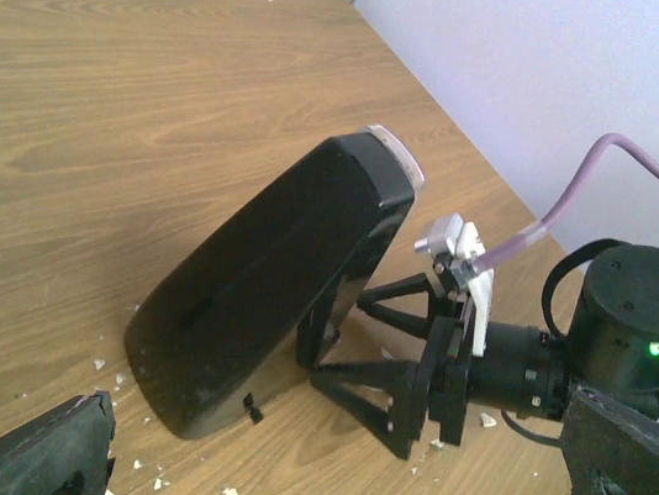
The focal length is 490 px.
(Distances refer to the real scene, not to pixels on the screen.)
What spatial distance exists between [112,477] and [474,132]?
26.04 inches

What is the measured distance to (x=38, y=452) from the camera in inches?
2.87

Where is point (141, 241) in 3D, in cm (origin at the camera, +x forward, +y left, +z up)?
(34.9, 13.5, 0.5)

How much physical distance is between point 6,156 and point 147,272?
0.412ft

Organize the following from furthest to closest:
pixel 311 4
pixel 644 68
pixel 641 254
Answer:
pixel 311 4 → pixel 644 68 → pixel 641 254

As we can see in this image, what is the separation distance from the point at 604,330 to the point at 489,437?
0.685ft

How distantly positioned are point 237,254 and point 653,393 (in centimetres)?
23.1

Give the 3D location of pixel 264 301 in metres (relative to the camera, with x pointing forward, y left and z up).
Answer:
(0.233, 0.031, -0.026)

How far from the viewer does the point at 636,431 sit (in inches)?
2.84

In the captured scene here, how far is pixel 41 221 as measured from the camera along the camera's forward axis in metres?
0.320

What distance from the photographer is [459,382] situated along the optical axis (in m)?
0.281

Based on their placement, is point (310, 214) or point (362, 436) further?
point (362, 436)

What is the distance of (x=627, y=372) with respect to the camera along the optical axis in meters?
0.244

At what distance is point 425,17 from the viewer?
74.4cm

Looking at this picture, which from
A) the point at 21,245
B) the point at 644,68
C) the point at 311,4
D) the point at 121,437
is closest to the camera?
the point at 121,437

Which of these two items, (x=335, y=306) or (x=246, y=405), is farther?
(x=246, y=405)

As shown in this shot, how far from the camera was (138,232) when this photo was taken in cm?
35.2

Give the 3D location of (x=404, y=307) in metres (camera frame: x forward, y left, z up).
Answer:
(0.447, -0.069, -0.056)

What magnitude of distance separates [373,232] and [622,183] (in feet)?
1.825

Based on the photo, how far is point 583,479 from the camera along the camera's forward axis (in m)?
0.087

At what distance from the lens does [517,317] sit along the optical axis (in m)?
0.523

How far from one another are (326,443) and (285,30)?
0.499 metres

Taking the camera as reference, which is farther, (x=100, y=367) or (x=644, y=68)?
(x=644, y=68)
